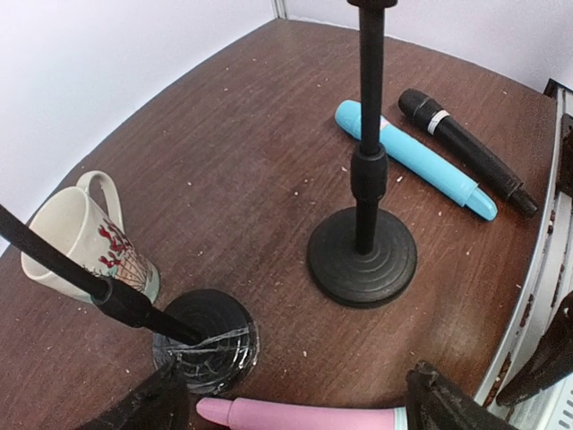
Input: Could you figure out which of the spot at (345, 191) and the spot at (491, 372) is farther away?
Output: the spot at (345, 191)
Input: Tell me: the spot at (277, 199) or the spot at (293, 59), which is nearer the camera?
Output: the spot at (277, 199)
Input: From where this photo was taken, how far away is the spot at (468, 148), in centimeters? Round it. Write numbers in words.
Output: thirty-two centimetres
